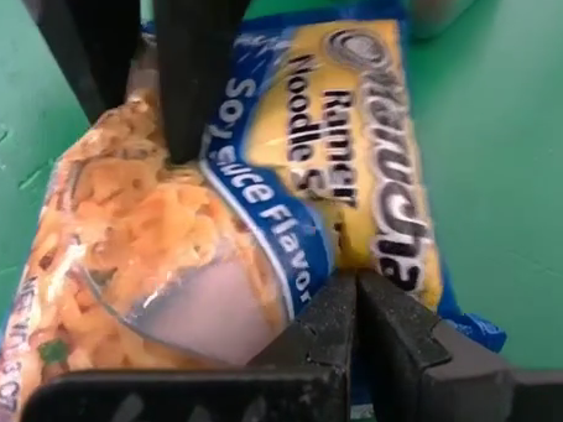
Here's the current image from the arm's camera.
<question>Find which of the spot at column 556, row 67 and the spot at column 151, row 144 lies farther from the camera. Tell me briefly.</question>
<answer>I think the spot at column 556, row 67.</answer>
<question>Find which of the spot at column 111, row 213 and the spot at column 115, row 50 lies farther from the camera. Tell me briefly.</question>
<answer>I think the spot at column 115, row 50.</answer>
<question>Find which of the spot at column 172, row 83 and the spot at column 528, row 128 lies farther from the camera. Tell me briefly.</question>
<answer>I think the spot at column 528, row 128.</answer>
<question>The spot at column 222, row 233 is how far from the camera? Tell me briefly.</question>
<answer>9.4cm from the camera.</answer>
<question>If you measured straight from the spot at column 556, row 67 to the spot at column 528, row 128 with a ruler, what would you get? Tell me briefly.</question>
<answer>It comes to 4.4cm.</answer>
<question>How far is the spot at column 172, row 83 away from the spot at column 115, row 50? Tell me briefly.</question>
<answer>About 2.5cm, straight-line.</answer>
